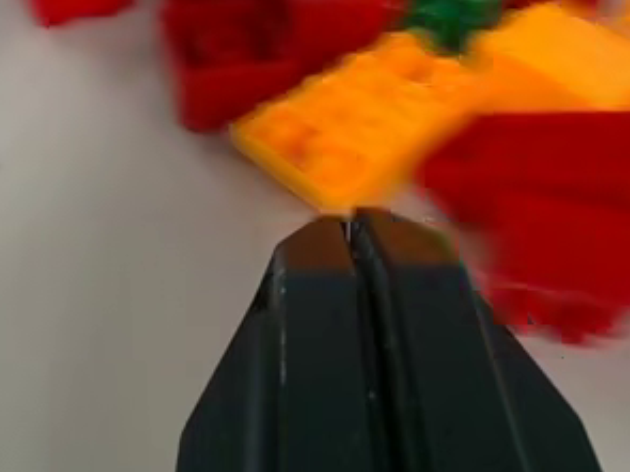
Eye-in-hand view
[request] Measure the straight-line distance from the spot at column 71, row 255 to the spot at column 453, row 417. Use m. Number only.
[reply] 0.148
[request] What distance is the spot at column 295, row 58 from the camera at? Use m. Number only.
[reply] 0.222
[request] From the camera, how far is the spot at column 45, row 353? Use m. Number only.
[reply] 0.178
[request] Which is the far one, the spot at column 453, row 417 or the spot at column 592, row 359?
[reply] spot at column 592, row 359
